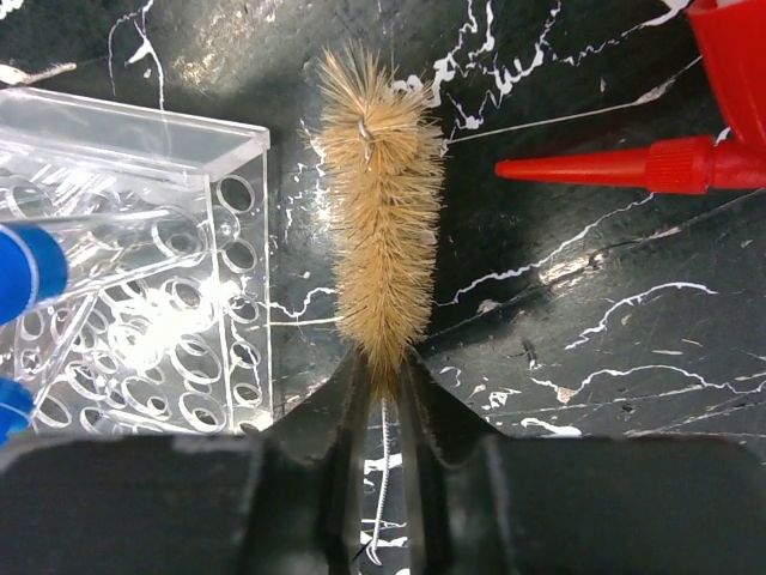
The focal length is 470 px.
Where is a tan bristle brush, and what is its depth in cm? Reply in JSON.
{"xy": [378, 138], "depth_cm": 11.0}
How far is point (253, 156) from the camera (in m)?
0.11
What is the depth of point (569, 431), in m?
0.15
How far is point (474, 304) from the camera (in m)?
0.14
